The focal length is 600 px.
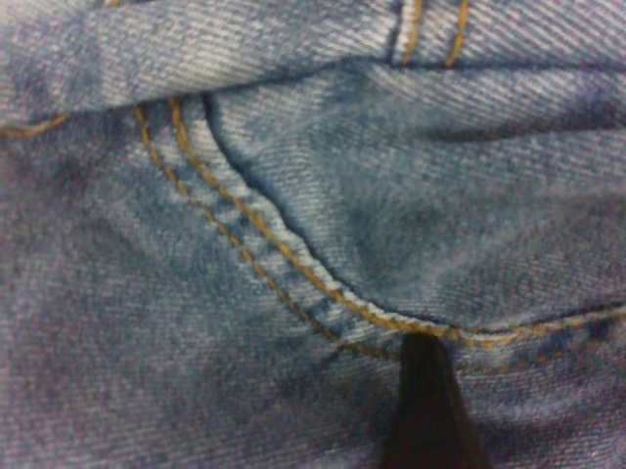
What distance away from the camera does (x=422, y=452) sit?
84 mm

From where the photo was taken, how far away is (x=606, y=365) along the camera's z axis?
117mm

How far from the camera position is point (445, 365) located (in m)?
0.11

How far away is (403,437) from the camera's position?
88mm
